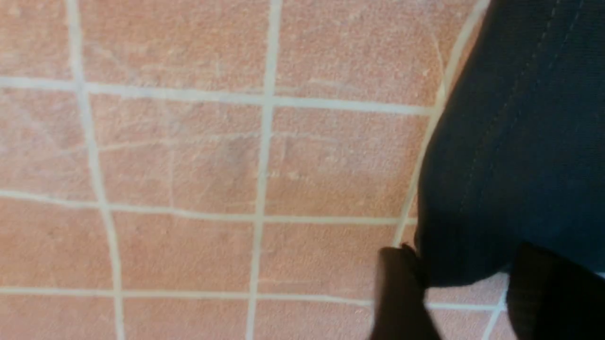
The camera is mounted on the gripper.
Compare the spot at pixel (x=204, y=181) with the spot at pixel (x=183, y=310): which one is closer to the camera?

The spot at pixel (x=204, y=181)

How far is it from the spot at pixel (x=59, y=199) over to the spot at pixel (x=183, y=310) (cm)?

About 6.1 centimetres

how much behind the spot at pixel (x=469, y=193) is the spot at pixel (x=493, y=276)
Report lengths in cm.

About 2.5 centimetres

